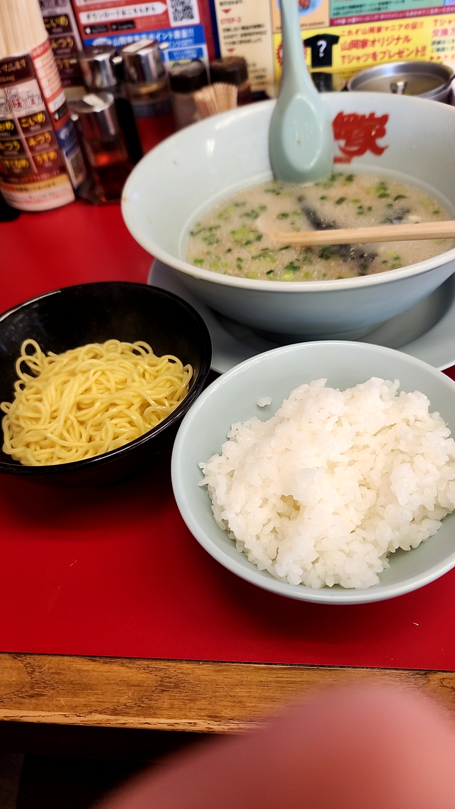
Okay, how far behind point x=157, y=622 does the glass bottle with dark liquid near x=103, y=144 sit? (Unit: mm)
Depth difference is 278 millimeters.
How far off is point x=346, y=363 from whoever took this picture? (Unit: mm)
Roughly 418 millimeters.
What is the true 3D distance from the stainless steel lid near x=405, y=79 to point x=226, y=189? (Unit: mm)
It comes to 223 millimeters.
